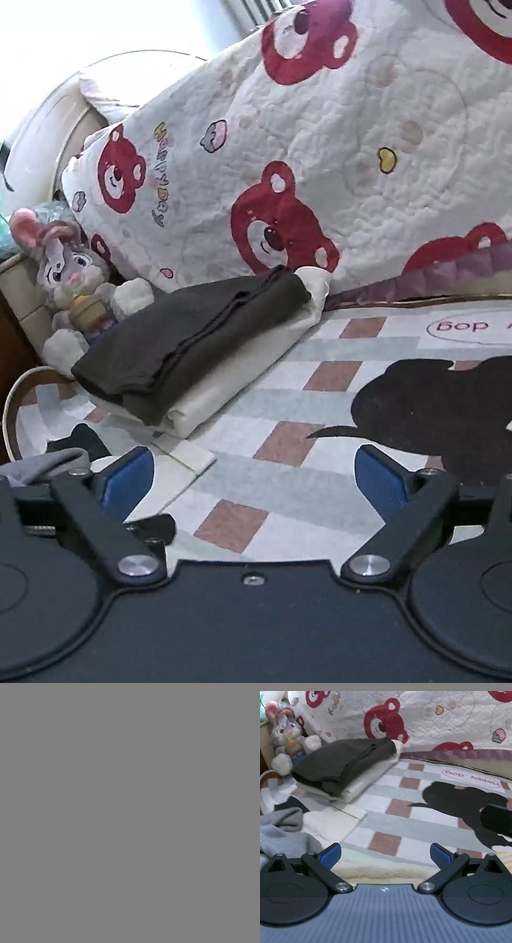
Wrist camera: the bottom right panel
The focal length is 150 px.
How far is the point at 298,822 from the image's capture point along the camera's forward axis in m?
0.371

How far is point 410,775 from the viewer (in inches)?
21.88

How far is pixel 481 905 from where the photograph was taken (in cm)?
4.3

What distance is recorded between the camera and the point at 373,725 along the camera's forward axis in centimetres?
61.7

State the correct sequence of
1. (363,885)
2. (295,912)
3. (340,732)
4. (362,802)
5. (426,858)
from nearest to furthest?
(295,912) → (363,885) → (426,858) → (362,802) → (340,732)

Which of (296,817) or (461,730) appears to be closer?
(296,817)

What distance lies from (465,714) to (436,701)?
0.453 ft

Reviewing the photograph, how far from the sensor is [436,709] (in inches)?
18.18

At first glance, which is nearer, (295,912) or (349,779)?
(295,912)

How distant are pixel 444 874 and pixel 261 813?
661mm

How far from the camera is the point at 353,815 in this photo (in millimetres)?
416

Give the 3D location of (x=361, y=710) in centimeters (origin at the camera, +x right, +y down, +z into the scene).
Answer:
(-11.9, -52.8, 57.2)

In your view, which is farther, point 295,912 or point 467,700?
point 467,700

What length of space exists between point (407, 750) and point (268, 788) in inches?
27.47

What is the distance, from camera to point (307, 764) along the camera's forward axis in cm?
43.0

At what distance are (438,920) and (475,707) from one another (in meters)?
0.688

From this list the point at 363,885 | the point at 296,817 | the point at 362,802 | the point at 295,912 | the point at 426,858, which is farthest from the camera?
the point at 362,802

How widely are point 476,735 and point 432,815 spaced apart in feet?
1.430

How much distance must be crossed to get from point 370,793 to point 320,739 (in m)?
0.543

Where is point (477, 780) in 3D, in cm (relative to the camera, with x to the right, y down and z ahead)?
(38.8, -15.1, 51.2)

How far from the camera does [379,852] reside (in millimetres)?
332

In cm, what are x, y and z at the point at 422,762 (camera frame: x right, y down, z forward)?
(17.2, -25.0, 62.7)

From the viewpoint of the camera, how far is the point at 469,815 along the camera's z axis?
384mm
